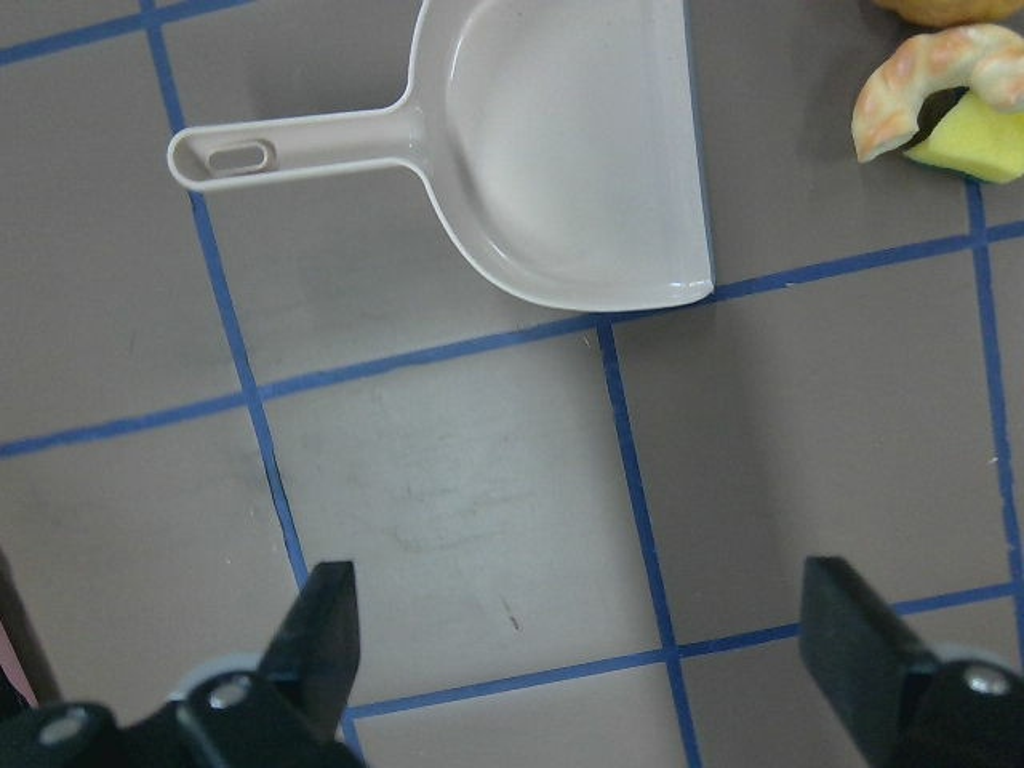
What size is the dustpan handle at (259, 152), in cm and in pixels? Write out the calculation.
Actual size ≈ 12.8 cm
Edges: (168, 163), (419, 133)
Size in pixels = √((419 - 168)² + (163 - 133)²) = 253 px
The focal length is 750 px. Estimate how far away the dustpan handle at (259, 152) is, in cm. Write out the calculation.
Depth = focal length × actual size / size in pixels = 750 × 12.8 / 253 = 37.9 cm
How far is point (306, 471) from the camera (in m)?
0.506
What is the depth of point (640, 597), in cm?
51.3
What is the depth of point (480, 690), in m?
0.531
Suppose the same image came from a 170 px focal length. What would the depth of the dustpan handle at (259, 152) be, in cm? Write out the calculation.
Depth = focal length × actual size / size in pixels = 170 × 12.8 / 253 = 8.6 cm
